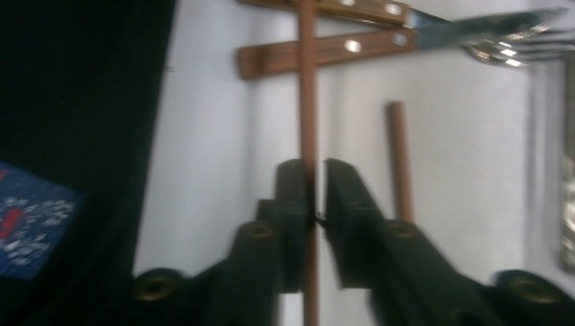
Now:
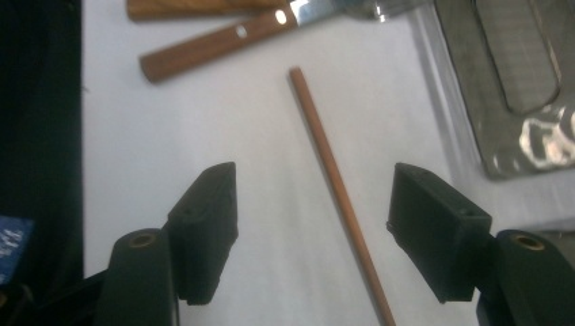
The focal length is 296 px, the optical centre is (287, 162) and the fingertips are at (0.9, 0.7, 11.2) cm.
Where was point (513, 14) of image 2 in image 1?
out of view
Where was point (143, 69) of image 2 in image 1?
[238, 62]
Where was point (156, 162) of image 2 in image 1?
[229, 168]
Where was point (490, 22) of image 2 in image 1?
out of view
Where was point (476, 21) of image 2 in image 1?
out of view
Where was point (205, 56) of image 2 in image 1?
[309, 64]
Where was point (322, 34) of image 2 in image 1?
[433, 65]
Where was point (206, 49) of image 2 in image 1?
[313, 56]
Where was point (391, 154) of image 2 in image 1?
[469, 217]
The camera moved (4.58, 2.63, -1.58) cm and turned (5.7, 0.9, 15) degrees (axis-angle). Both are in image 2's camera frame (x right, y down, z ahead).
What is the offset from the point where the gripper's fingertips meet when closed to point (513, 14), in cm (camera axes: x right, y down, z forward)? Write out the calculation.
In image 1: out of view, so can't triangulate
Depth by eye ~ 16.0 cm
Right of the camera ~ 12.4 cm
Down from the camera ~ -8.1 cm
Offset = (right, down, depth) - fingertips = (12.4, -8.1, 16.0) - (0.9, 0.7, 11.2) = (11.5, -8.8, 4.8) cm
Between the fingers? no
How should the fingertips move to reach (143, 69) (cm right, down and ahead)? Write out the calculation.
In image 1: (238, 62)
Lens distortion: small
Without the rotation = (238, 62) rotated by (-5.7, -0.9, -15) degrees = (215, 109)
Parallax in x = 215 - 143 = 72 px
Pixels from centre = 215 - 287 = -72 px
Depth = (focal length * move right - pixels from centre * move ahead) / parallax = (296 * 4.58 - (-72) * (-1.58)) / 72 = (1355.68 - 113.76) / 72 = 1241.92 / 72 = 17.2 cm
Right of the camera = (x - centre x) * depth / focal length = (143 - 287) * 17.2 / 296 = -8.4 cm
Down from the camera = (y - centre y) * depth / focal length = (69 - 162) * 17.2 / 296 = -5.4 cm
Offset = (right, down, depth) - fingertips = (-8.4, -5.4, 17.2) - (0.9, 0.7, 11.2) = (-9.3, -6.1, 6.0) cm
Between the fingers? no
